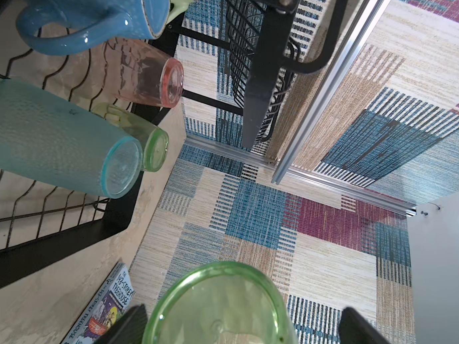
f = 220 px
Taking the cup as reference, the blue mug appears on the right side in the photo.
Looking at the image, the blue mug is positioned relative to the cup in this vertical direction: up.
